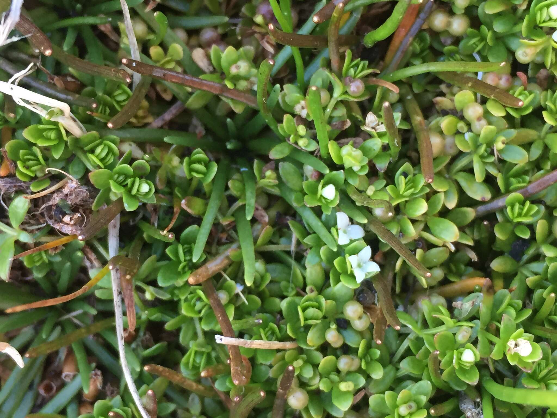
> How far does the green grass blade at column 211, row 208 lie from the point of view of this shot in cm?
Approximately 10.5 centimetres
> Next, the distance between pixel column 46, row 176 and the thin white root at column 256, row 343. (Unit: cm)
Approximately 4.1 centimetres
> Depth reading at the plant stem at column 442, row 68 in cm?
Approximately 10.2 centimetres
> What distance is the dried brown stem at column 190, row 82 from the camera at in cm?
Approximately 10.4 centimetres
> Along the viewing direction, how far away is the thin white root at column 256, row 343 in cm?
Approximately 10.3 centimetres
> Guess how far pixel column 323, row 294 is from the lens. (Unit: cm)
Approximately 10.6 centimetres
